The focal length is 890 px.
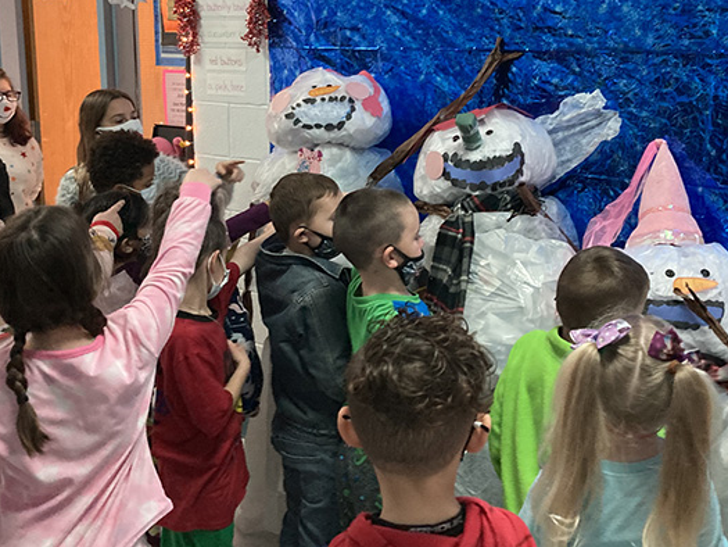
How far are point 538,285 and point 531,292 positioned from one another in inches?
1.0

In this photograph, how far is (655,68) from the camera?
2.17 m

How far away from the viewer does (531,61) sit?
94.3 inches

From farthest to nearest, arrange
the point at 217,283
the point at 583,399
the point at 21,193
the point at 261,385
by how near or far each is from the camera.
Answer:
the point at 21,193 > the point at 261,385 > the point at 217,283 > the point at 583,399

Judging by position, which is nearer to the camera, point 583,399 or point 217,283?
point 583,399

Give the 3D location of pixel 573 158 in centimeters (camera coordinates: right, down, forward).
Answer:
(55, -30, 232)

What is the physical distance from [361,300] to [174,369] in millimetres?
412

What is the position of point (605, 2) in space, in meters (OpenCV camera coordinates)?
(0.61, -0.69, 2.23)

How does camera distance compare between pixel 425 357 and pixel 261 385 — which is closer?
pixel 425 357

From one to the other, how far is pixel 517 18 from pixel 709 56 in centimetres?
54

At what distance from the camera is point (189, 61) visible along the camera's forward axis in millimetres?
3221

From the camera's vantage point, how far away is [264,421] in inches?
102

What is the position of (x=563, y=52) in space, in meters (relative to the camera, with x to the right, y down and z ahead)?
(0.53, -0.58, 2.33)

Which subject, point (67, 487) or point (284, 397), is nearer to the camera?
point (67, 487)

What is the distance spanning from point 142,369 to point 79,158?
5.08 feet

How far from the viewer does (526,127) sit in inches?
88.9

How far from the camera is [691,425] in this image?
3.96ft

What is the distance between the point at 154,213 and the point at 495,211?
85cm

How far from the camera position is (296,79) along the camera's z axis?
2735 millimetres

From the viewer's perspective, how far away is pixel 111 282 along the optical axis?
82.4 inches

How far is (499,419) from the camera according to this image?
1.70 meters

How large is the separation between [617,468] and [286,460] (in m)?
1.04

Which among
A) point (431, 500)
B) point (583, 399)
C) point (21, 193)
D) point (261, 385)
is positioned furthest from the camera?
point (21, 193)
